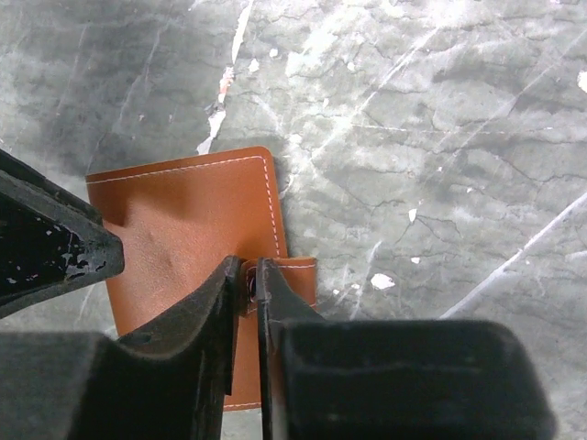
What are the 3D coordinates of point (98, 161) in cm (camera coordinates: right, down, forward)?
(-8.7, -2.6, 17.0)

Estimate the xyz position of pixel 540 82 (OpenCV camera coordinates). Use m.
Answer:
(0.081, -0.045, 0.135)

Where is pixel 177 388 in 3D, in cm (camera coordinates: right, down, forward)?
(-1.6, 2.3, 5.4)

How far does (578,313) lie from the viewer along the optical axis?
0.489 feet

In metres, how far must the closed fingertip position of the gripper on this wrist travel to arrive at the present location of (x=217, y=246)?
0.018

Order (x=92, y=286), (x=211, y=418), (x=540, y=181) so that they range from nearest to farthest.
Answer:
(x=211, y=418)
(x=540, y=181)
(x=92, y=286)

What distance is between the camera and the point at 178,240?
0.522 feet

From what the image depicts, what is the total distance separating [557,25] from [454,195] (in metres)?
0.061

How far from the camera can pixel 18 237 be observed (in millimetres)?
99

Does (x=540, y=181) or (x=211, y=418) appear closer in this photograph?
(x=211, y=418)

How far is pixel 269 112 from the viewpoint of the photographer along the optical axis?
0.500 feet

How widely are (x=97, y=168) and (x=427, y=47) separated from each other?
0.464 feet

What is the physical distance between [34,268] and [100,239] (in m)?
0.019

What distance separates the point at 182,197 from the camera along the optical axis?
0.154m

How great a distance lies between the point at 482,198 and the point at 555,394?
3.19 inches

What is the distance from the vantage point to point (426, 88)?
5.56 inches

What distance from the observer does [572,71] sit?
0.133 m

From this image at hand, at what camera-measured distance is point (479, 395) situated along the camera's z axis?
0.031m

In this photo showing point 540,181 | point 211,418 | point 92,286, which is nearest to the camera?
point 211,418

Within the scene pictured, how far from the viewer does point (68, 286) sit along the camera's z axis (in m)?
0.111

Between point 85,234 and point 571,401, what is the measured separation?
7.17 inches

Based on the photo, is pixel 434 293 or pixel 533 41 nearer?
pixel 533 41

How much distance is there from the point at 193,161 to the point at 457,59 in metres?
0.101

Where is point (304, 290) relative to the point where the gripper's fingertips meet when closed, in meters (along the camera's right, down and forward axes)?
(0.021, 0.010, 0.009)

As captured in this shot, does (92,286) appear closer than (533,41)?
No

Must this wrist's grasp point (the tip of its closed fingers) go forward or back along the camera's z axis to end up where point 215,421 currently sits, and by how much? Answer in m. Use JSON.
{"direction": "back", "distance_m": 0.058}

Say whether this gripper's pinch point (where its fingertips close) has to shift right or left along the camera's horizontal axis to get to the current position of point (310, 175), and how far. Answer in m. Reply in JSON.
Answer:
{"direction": "right", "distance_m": 0.023}
